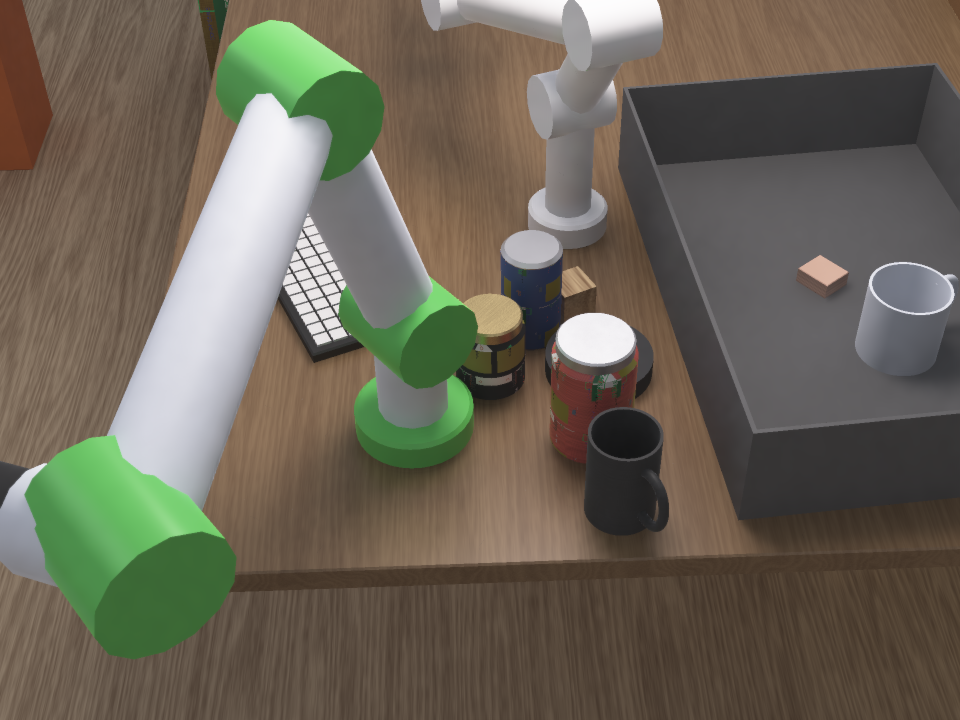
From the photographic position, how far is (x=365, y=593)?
2031 mm

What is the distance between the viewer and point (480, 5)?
1.496 meters

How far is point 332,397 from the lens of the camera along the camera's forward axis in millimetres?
1433

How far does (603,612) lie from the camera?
6.556ft

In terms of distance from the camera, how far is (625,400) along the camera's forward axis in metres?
1.304

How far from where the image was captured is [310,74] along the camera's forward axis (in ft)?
3.310

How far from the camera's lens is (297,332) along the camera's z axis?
150.3cm

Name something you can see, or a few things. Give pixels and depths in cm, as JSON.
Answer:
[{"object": "jar", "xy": [589, 377], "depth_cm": 127.3}, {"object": "can", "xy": [534, 282], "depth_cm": 141.2}]

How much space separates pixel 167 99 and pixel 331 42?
120.0 centimetres

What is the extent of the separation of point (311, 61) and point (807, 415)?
66.5 centimetres

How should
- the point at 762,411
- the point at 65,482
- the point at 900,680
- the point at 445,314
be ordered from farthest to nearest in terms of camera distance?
the point at 900,680 > the point at 762,411 > the point at 445,314 > the point at 65,482

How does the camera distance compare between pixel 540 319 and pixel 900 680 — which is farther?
pixel 900 680

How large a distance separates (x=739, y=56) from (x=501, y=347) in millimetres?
791

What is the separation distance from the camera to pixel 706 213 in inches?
65.27

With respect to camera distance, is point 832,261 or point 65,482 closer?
point 65,482

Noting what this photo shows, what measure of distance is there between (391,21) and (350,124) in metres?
1.038

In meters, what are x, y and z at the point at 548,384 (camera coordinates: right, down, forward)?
(0.074, 0.026, 1.443)

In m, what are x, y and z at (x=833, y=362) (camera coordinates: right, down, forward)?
(0.383, 0.003, 1.457)
